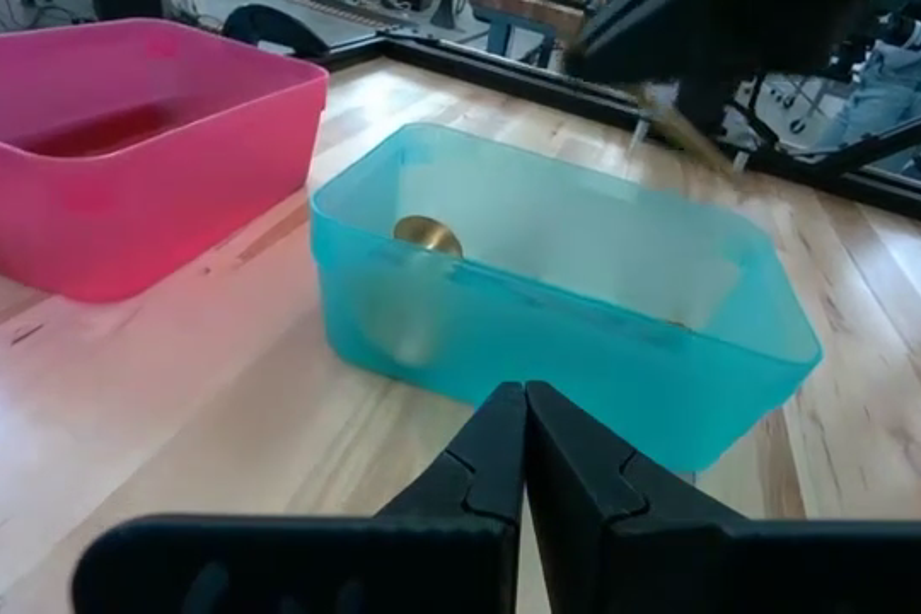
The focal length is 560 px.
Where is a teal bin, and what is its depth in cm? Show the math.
Pixel: (688, 359)
Edge pixels: (311, 214), (808, 374)
Apparent size = sqrt((808 - 311)^2 + (374 - 214)^2) = 522 px
True size ≈ 17.2 cm
Depth = focal length * true size / apparent size = 560 * 17.2 / 522 = 18.5 cm
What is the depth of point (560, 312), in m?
0.184
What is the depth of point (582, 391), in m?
0.204
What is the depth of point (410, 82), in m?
0.584
